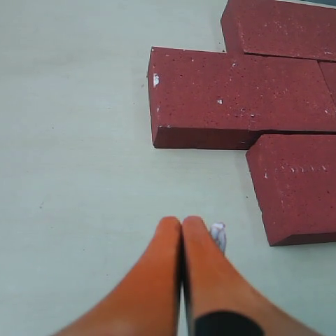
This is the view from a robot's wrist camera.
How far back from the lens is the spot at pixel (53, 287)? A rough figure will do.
I'd say 33 centimetres.
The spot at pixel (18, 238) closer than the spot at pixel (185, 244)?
no
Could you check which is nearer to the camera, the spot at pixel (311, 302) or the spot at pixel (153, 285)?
Should be the spot at pixel (153, 285).
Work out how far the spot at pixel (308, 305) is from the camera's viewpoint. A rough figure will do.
Looks like 37 centimetres.
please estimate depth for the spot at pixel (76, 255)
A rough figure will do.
Looks like 35 centimetres.
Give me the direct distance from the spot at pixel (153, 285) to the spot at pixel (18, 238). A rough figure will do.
About 30 centimetres apart.
